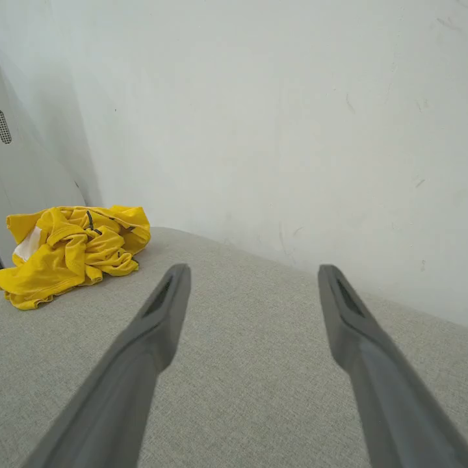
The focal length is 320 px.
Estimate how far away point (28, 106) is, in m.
1.206
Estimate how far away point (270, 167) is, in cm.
61.7
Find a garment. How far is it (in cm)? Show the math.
Pixel: (69, 249)
Edge pixels: (59, 207), (74, 288)
Apparent span = sqrt((74 - 59)**2 + (288 - 207)**2) = 82 px
Real span ~ 11.5 cm
Depth = focal length * real span / apparent span = 320 * 11.5 / 82 = 44.9 cm
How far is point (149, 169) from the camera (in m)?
0.866
